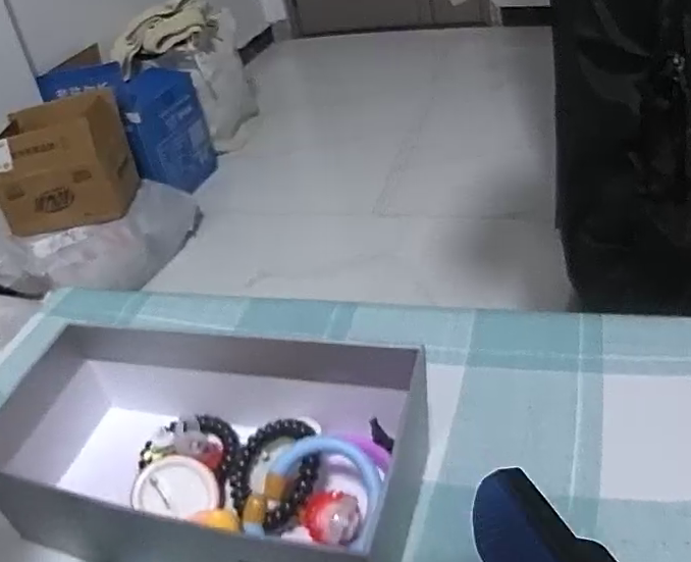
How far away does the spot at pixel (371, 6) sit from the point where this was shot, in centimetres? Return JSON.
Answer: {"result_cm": 238.6}
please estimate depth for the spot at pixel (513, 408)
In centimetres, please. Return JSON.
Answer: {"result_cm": 29.4}
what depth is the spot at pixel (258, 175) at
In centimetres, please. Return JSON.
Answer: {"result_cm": 150.9}
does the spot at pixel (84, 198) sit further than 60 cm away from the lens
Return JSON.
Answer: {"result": true}
